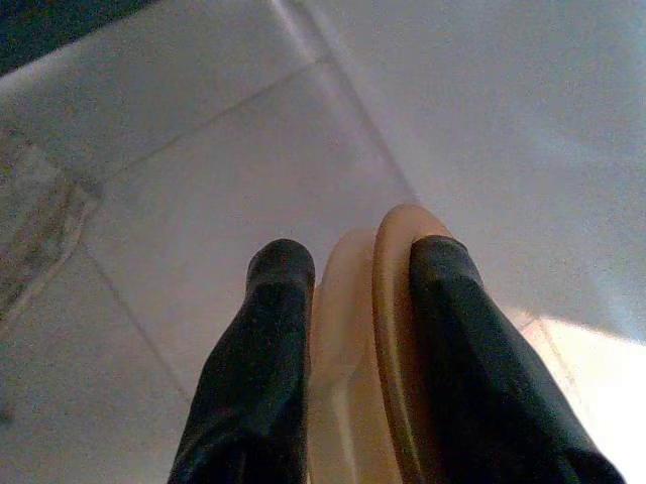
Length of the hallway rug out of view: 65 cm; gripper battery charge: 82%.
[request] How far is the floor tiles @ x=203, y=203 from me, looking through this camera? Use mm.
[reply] 696
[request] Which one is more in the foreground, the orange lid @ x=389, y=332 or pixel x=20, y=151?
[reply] orange lid @ x=389, y=332
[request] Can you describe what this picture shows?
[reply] Two dark gripper fingers are around a rounded, orange-tan object above a pale tiled floor, with a patterned piece of material at the left edge and a bright patch at the lower right.
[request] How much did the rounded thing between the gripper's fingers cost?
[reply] Can't tell from the photo.
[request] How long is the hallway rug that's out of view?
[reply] The hallway rug is 65 cm long.
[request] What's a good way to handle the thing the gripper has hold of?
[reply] Keep a gentle, even grip on its sides and move it slowly so it doesn't slip or bend.
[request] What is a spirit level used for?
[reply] A spirit level is used to check whether a surface is perfectly horizontal or vertical.
